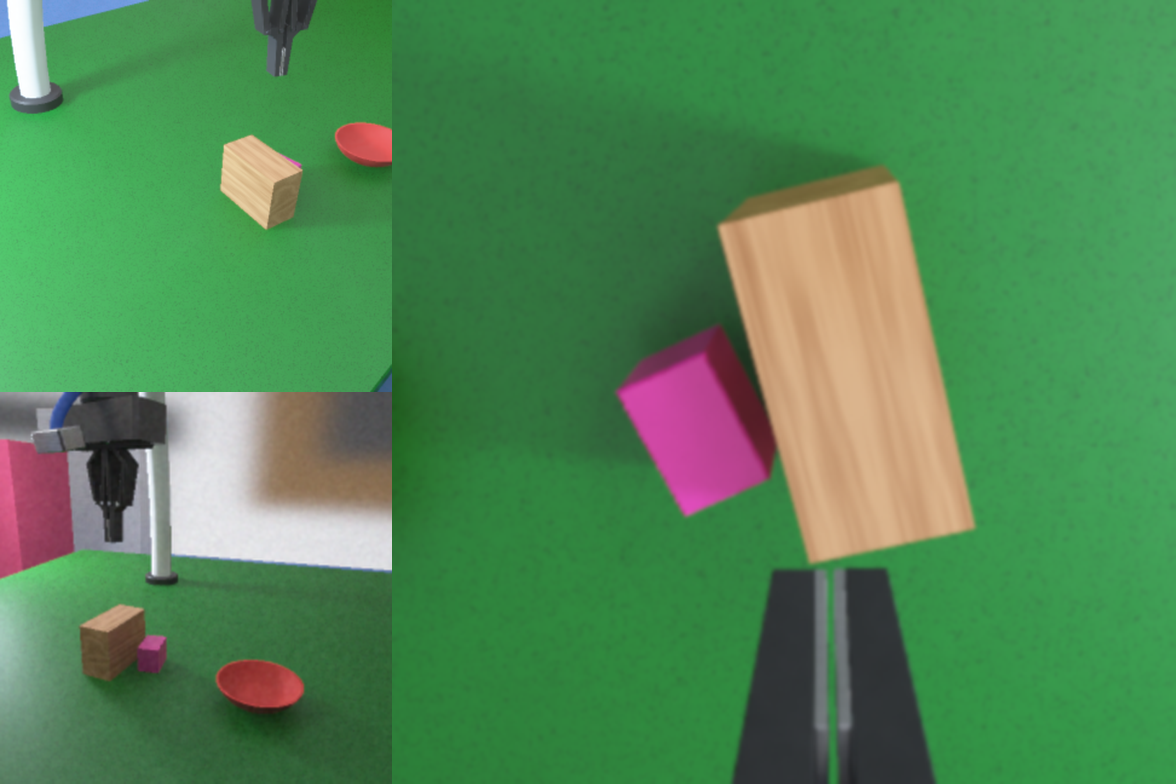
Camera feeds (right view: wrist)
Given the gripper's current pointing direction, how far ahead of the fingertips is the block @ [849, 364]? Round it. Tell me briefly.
0.11 meters along the approach axis.

